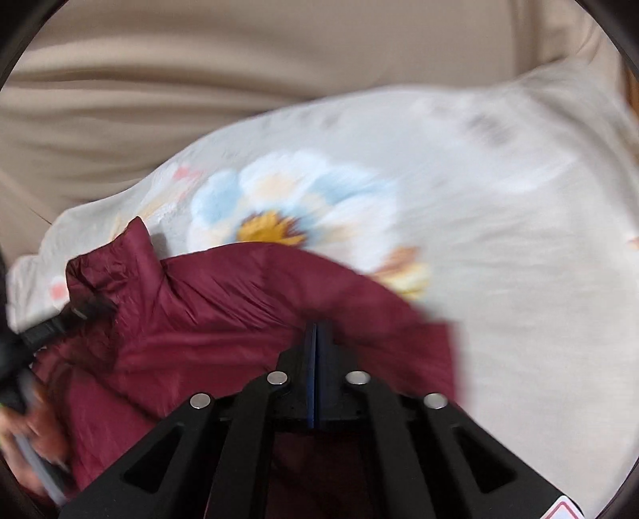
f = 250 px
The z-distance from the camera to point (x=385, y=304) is 13.4 centimeters.
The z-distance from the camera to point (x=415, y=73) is 25.4 centimeters.
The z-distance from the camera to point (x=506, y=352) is 12.5 centimeters.
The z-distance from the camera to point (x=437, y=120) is 23.7 centimeters.
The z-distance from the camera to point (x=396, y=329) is 12.6 centimeters.
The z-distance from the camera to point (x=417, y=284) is 16.6 centimeters.
